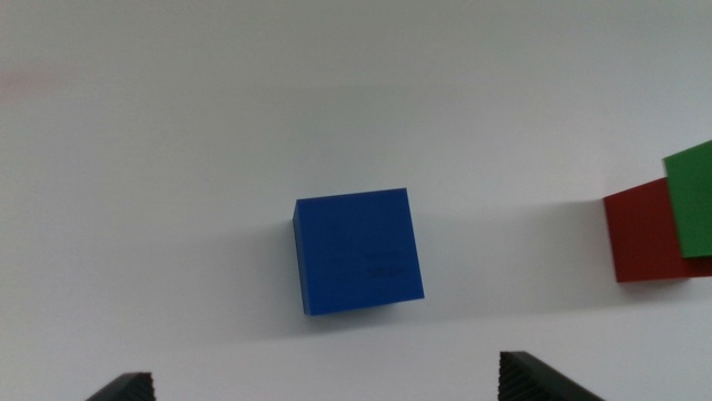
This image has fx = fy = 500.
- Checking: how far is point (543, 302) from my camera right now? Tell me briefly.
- The distance between the lens and point (543, 302) is 27.5 centimetres.
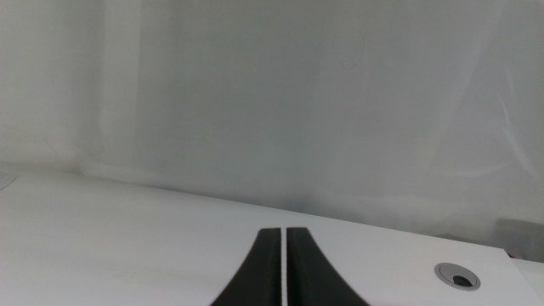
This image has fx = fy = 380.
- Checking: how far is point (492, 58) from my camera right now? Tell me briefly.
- The distance between the lens and point (492, 58) is 54.1 centimetres.
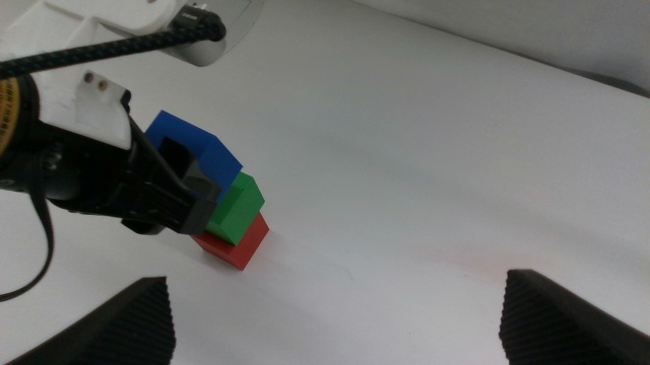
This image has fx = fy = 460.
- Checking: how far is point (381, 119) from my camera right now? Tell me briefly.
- The distance between the lens and point (381, 119) is 53.2 centimetres.
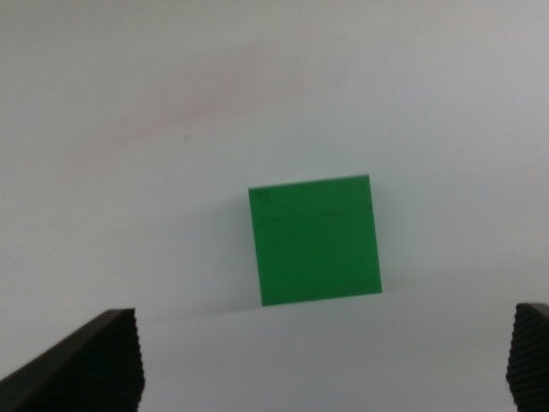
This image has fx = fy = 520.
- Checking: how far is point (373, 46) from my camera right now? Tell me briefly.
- The distance between the lens and point (373, 46) is 26.1 centimetres.
